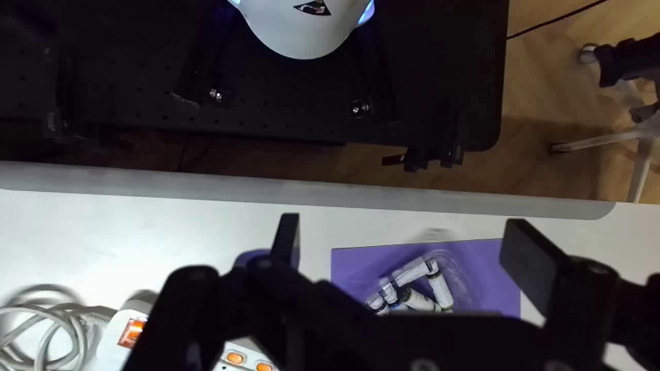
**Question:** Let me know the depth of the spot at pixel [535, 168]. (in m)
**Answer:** about 1.696 m

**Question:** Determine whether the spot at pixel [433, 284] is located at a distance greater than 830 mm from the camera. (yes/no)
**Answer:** no

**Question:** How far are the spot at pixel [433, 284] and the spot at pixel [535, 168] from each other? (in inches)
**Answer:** about 54.1 in

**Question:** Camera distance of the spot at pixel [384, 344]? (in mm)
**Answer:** about 74 mm

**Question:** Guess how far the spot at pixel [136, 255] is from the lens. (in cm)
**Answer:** about 49.4 cm

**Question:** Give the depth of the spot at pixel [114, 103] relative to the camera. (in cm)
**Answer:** about 49.0 cm

